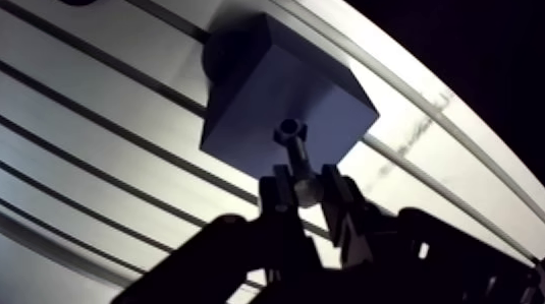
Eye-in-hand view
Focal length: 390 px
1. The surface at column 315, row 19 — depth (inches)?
10.0 inches, roughly.
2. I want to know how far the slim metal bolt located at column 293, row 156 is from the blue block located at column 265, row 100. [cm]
Best guess: 3.8 centimeters.
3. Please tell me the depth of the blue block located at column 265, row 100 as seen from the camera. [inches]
8.0 inches from the camera.
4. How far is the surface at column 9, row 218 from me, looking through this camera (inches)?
I'd say 13.2 inches.
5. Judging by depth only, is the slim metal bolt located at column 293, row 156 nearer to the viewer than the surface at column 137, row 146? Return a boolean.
true
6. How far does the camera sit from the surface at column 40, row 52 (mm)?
Roughly 246 millimeters.
